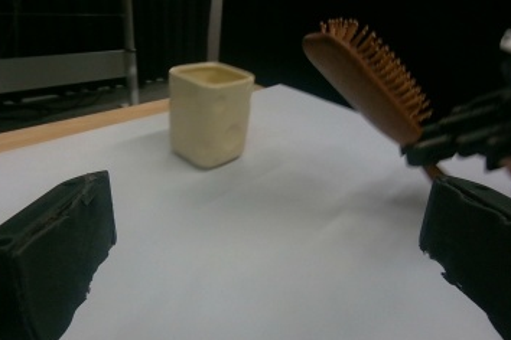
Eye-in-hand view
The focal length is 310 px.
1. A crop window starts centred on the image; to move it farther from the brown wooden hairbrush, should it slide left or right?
Left
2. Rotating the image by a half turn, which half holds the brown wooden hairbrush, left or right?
Left
